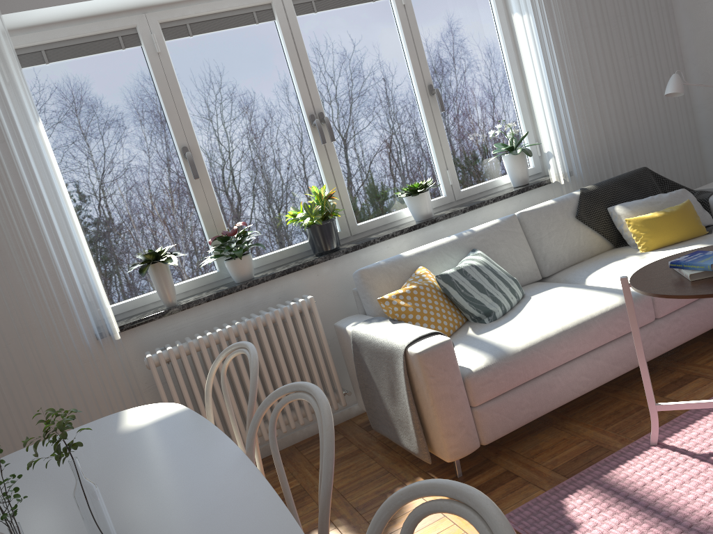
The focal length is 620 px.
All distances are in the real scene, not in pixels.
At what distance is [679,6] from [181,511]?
4.63 meters

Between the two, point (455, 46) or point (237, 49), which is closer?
point (237, 49)

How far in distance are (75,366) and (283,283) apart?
3.61 feet

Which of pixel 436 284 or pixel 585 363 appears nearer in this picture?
pixel 585 363

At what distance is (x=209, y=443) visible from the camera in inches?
62.2

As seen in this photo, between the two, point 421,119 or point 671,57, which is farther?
point 671,57

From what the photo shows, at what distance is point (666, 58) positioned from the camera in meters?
4.21

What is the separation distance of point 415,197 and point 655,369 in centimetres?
159

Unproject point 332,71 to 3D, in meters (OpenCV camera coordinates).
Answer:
(-0.14, -1.22, 3.66)

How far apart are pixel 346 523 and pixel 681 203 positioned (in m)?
2.62

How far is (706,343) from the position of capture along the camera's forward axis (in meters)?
3.13

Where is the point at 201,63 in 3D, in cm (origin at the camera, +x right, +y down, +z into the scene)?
(-85, -117, 338)

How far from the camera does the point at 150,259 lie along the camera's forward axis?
3068 millimetres

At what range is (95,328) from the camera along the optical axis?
2.94 m

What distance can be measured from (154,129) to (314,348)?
4.75 ft

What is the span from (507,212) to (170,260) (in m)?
2.07

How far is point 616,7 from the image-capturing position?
159 inches

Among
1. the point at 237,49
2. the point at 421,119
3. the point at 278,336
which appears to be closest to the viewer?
the point at 278,336

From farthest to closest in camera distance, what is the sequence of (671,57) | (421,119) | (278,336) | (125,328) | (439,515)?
1. (671,57)
2. (421,119)
3. (278,336)
4. (125,328)
5. (439,515)

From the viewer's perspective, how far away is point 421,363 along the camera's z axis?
7.92 feet

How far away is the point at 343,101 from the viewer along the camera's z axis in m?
3.70

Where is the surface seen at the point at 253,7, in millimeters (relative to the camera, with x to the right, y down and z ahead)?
(-574, -1514, 3451)

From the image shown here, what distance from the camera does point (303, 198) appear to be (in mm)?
3635
